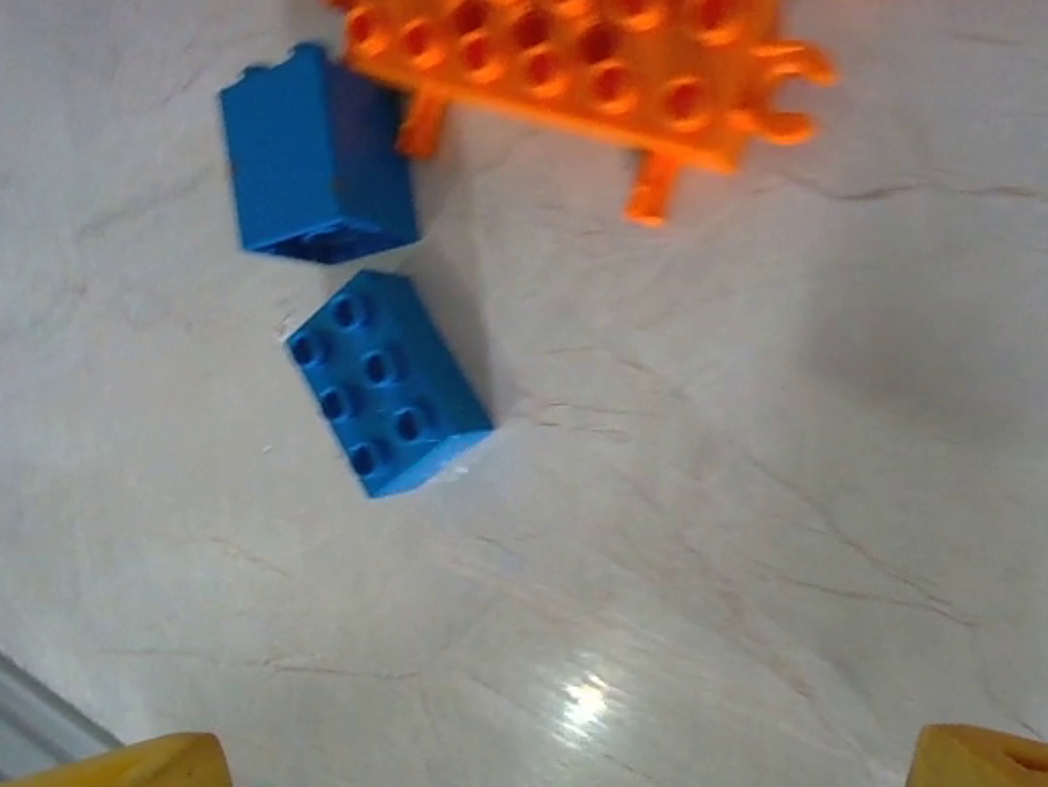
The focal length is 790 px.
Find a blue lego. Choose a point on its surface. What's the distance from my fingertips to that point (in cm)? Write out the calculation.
Where the fingertips would meet: at (567, 773), depth: about 9.3 cm
Blue lego: at (320, 173), depth: about 17.7 cm
Ahead = object depth - fingertip depth = 17.7 - 9.3 = 8.4 cm
Right of the fingertips: about -5.4 cm
Down from the fingertips: about -10.3 cm
Distance = sqrt(ahead^2 + right^2 + down^2) = sqrt(8.4^2 + (-5.4)^2 + (-10.3)^2) = 14.3 cm
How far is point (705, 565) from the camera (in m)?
0.182
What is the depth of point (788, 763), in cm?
17.9
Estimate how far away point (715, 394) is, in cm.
17.6
